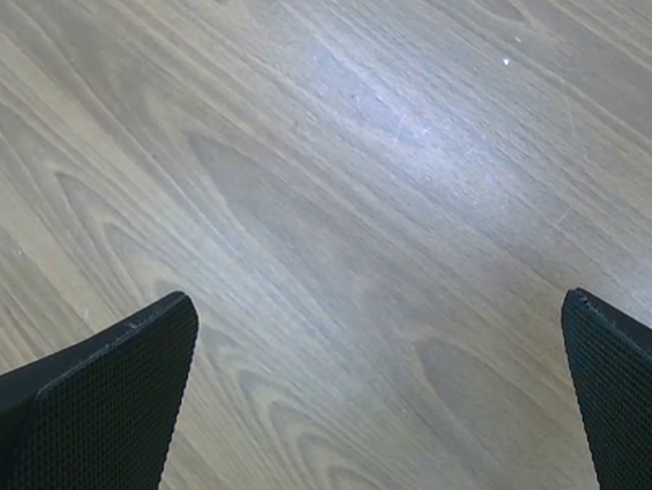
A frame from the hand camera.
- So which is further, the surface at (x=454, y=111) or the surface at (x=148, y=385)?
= surface at (x=454, y=111)
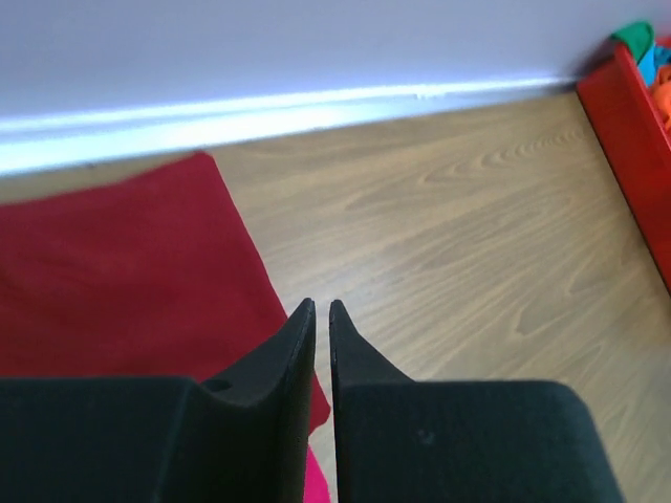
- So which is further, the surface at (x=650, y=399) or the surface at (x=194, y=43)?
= surface at (x=650, y=399)
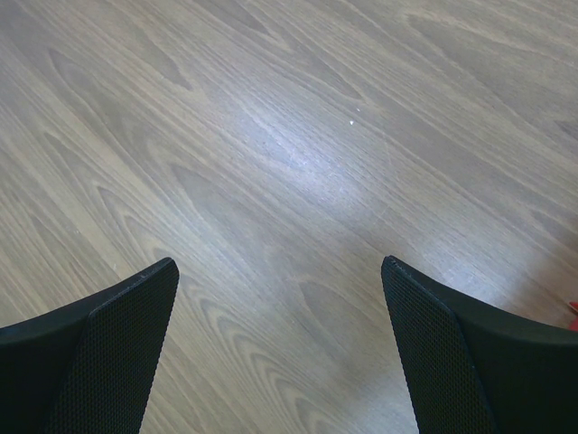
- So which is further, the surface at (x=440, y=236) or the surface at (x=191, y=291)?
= surface at (x=191, y=291)
